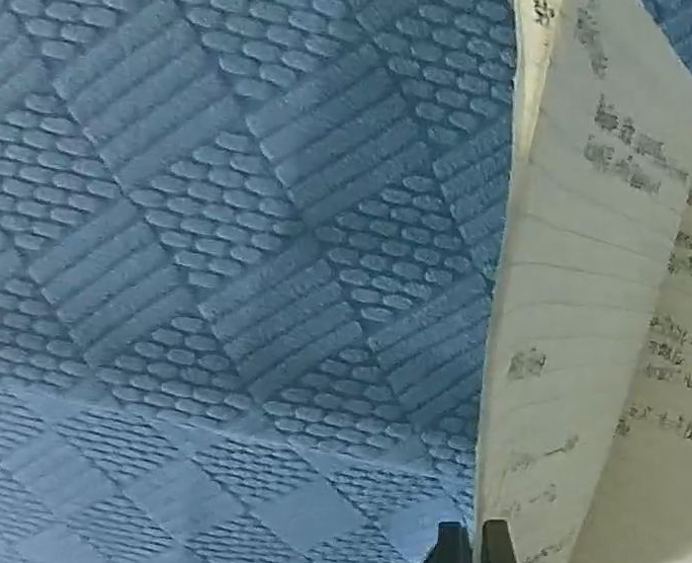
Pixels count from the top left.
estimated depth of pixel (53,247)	33 centimetres
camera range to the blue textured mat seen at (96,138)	31 centimetres
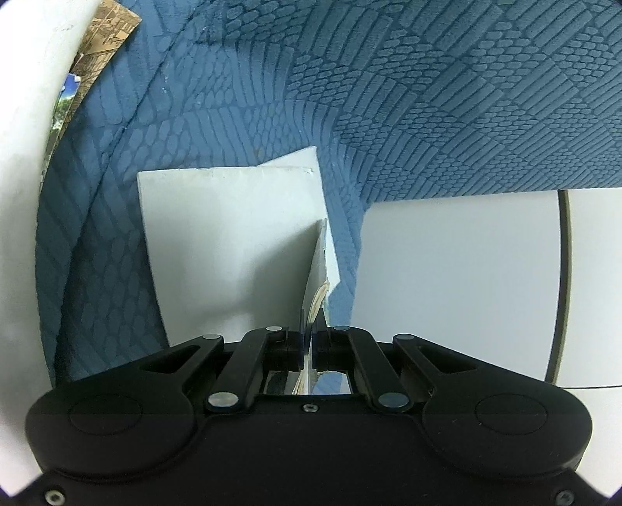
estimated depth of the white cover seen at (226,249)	20 centimetres
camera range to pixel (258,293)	23 centimetres
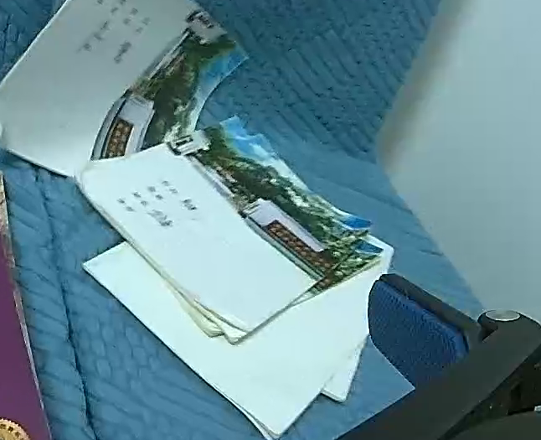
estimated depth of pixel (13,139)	45 centimetres
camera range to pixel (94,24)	44 centimetres
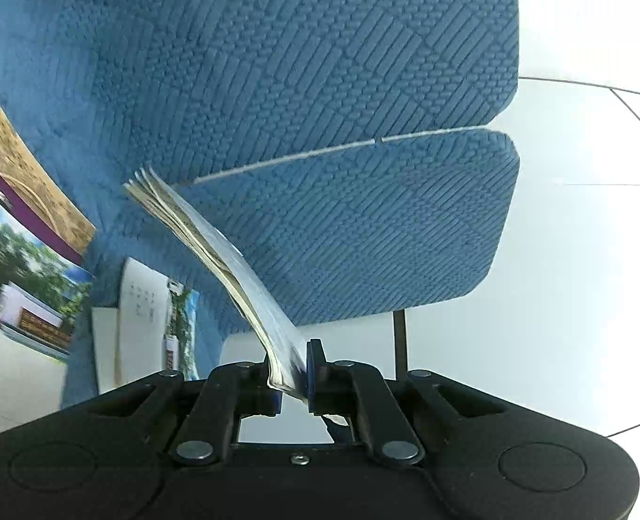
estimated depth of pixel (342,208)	45 centimetres
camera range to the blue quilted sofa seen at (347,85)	36 centimetres
